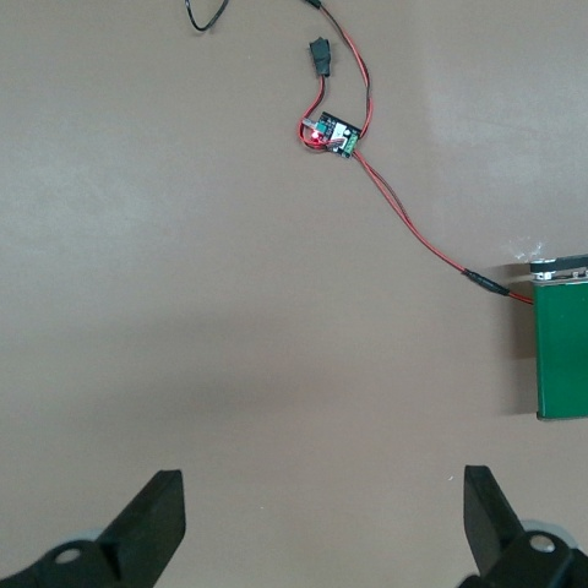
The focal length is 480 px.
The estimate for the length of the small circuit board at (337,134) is 2.0in.
